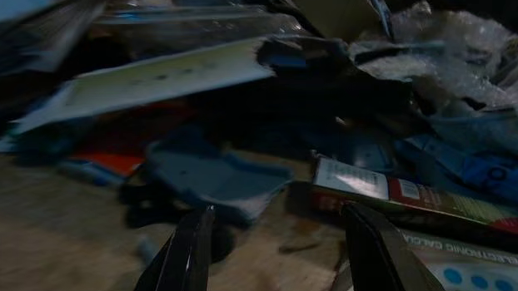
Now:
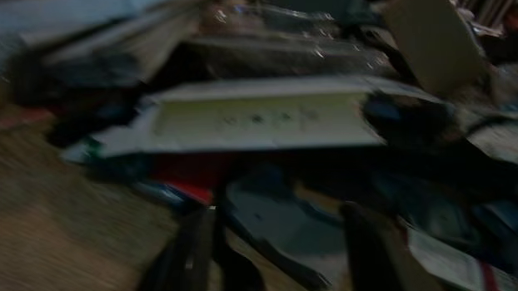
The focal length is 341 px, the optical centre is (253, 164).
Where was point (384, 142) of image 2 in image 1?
[274, 74]
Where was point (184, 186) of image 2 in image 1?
[109, 156]
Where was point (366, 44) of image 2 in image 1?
[274, 9]
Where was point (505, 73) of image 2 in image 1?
[402, 18]
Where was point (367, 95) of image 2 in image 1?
[262, 42]
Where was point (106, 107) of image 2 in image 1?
[33, 103]
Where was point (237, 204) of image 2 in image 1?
[159, 162]
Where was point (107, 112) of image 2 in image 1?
[35, 107]
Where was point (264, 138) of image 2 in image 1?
[168, 91]
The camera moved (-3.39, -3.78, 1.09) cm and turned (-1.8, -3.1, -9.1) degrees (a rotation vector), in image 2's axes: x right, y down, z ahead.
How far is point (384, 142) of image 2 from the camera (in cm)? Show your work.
In image 1: (274, 74)
Lens distortion: small
Without the rotation = (274, 74) rotated by (1.8, 3.1, 9.1) degrees = (308, 68)
Parallax in x = 308 - 384 = -76 px
Pixels from centre = 308 - 253 = 55 px
Depth = (focal length * move right - pixels from centre * move ahead) / parallax = (341 * (-3.39) - 55 * 1.09) / (-76) = (-1155.99 - 59.95) / (-76) = -1215.94 / (-76) = 16.0 cm
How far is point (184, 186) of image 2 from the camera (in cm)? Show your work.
In image 1: (109, 156)
Lens distortion: small
Without the rotation = (109, 156) rotated by (1.8, 3.1, 9.1) degrees = (134, 125)
Parallax in y = 125 - 186 = -61 px
Pixels from centre = 125 - 164 = -39 px
Depth = (focal length * move down - pixels from centre * move ahead) / parallax = (341 * (-3.78) - (-39) * 1.09) / (-61) = (-1288.98 - (-42.51)) / (-61) = -1246.47 / (-61) = 20.4 cm
